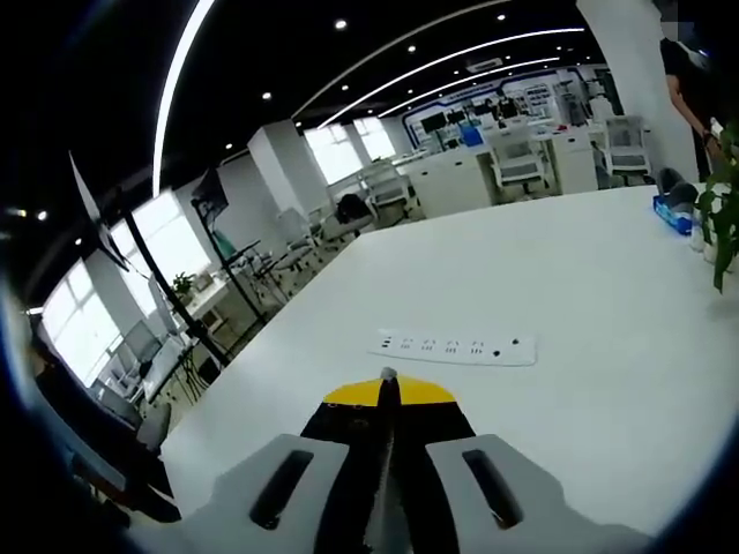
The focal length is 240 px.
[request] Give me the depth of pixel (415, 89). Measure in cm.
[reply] approximately 514 cm
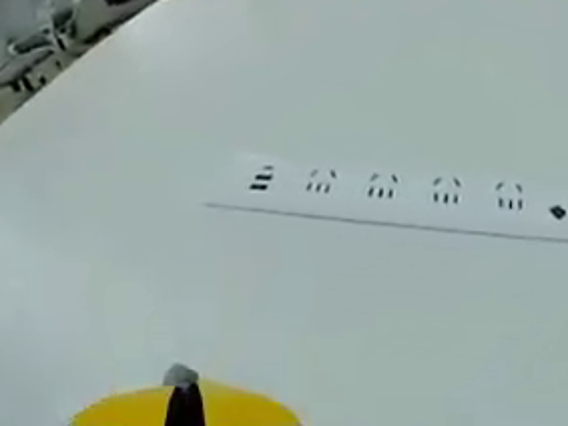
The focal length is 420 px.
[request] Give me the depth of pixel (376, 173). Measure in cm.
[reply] approximately 29 cm
